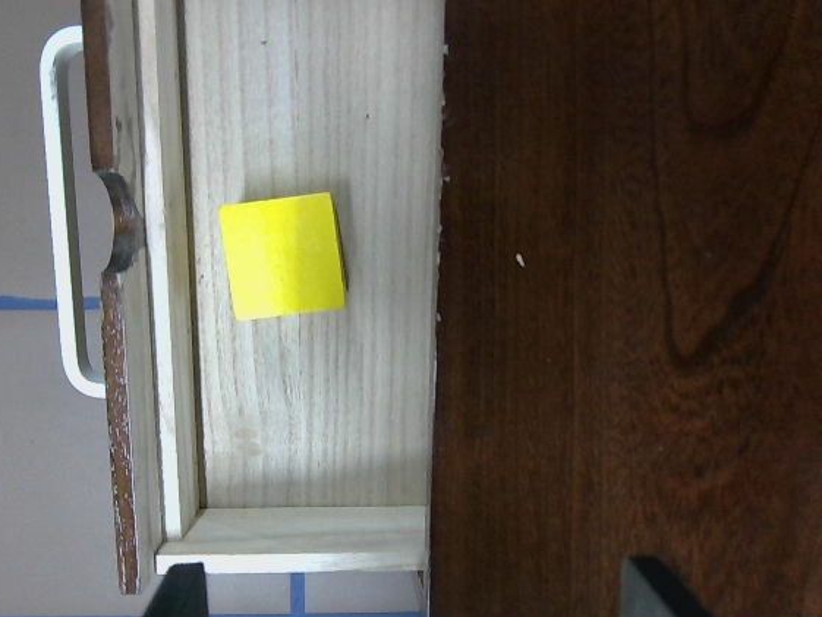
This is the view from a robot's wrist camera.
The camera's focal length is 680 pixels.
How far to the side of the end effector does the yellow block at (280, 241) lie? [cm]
4.6 left

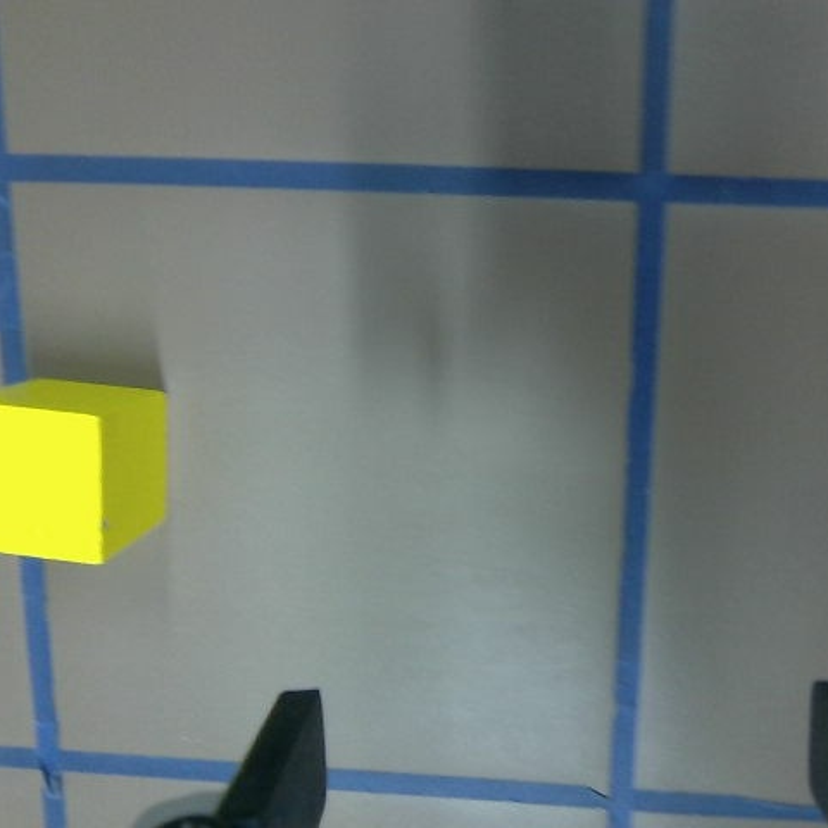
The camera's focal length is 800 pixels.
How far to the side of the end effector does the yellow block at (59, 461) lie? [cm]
16.5 left

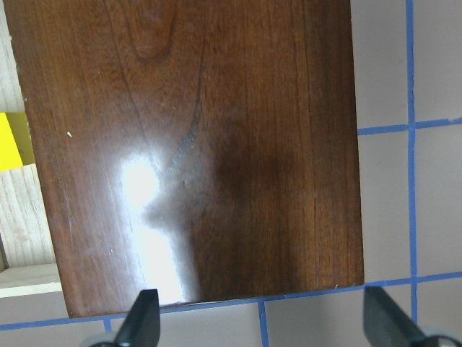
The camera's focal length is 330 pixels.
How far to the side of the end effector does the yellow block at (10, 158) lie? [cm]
21.6 left

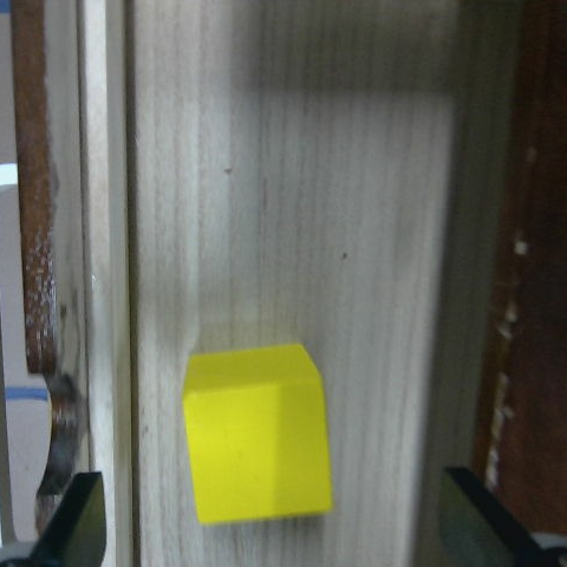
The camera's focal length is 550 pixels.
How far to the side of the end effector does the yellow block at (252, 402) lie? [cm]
0.3 left

